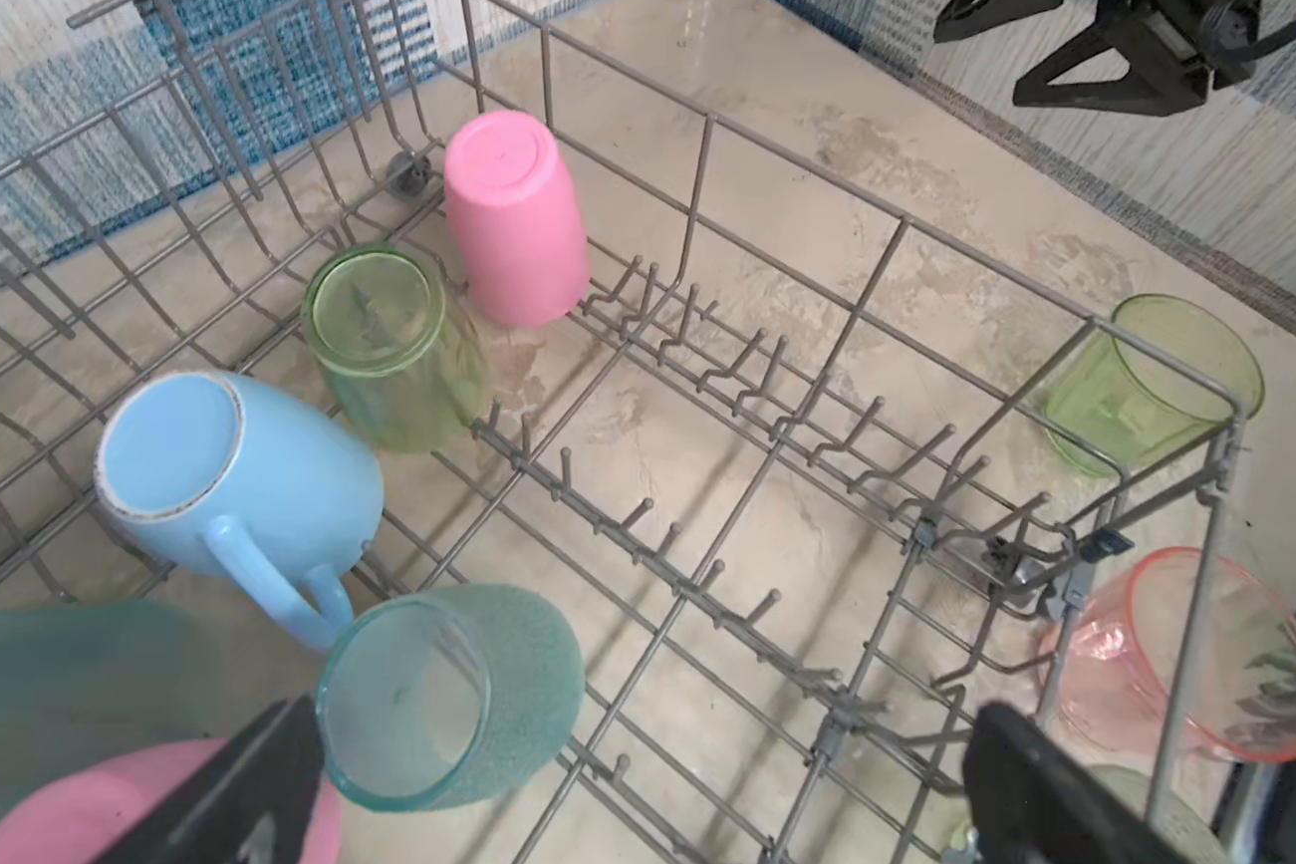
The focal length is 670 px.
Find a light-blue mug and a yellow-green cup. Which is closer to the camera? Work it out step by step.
Light-blue mug: at (249, 474), depth ≈ 25.5 cm
Yellow-green cup: at (393, 345), depth ≈ 29.8 cm
Compare the depths: 25.5 < 29.8
Closer to the camera: light-blue mug
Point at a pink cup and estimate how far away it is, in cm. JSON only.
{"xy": [518, 225], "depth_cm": 34.1}
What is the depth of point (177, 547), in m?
0.255
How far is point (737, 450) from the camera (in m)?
0.429
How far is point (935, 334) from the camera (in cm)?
49.2
